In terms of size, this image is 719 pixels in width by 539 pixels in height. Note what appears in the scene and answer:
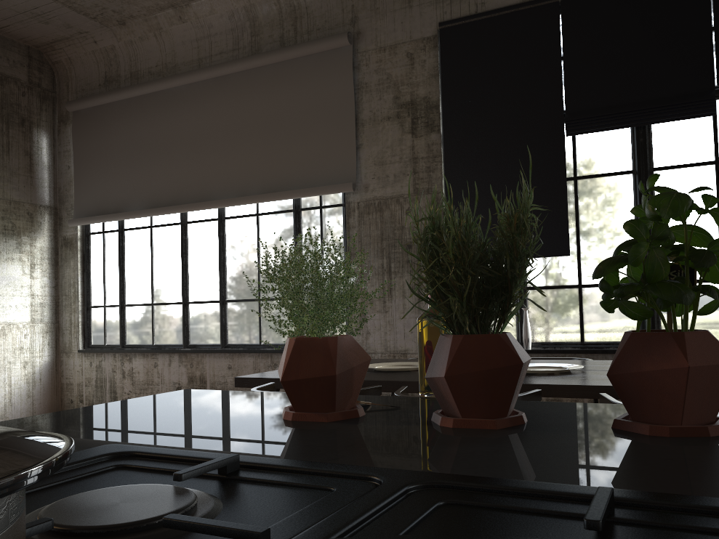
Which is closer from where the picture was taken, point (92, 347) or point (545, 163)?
point (545, 163)

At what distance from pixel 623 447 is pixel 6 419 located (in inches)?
366

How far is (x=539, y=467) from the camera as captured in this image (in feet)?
1.98

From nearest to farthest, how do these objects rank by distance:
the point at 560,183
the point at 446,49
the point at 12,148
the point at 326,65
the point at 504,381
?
1. the point at 504,381
2. the point at 560,183
3. the point at 446,49
4. the point at 326,65
5. the point at 12,148

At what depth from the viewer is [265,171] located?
766 cm

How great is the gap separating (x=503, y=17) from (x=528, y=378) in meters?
4.23

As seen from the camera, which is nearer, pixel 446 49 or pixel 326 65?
pixel 446 49

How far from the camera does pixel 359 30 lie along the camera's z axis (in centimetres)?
722

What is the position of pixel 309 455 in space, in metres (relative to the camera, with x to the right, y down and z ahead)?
(-0.05, 0.20, 0.68)

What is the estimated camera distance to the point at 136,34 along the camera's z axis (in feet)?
28.1

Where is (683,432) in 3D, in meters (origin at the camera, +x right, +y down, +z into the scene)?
(0.37, 0.18, 0.72)

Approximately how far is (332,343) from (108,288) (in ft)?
28.6

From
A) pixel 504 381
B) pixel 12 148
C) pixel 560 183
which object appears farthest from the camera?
pixel 12 148

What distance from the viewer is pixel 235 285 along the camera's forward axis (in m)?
7.95

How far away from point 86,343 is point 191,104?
367 cm

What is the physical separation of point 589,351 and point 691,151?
1995 mm

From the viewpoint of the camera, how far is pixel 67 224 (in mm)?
9213

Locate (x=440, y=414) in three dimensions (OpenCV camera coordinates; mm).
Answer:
(108, 195, 861)

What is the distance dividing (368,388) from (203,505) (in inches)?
124

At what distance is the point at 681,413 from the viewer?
730 millimetres

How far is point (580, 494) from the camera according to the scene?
49cm

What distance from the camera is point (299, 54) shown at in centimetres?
740

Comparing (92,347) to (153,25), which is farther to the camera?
(92,347)
